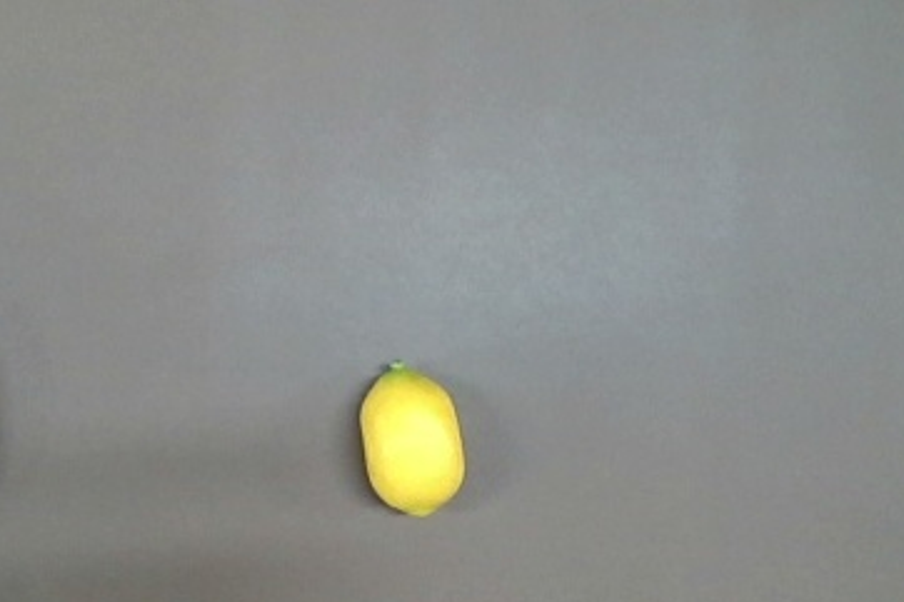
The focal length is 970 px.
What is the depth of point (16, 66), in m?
0.597
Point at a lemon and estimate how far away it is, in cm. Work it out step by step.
Location: (410, 418)
Endpoints: (401, 362), (422, 515)
Span in pixels = √((422 - 401)² + (515 - 362)²) = 154 px
Actual span ≈ 9.2 cm
Distance from the camera = focal length · actual span / span in pixels = 970 · 9.2 / 154 = 57.9 cm
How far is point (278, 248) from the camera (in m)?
0.607
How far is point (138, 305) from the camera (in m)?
0.604
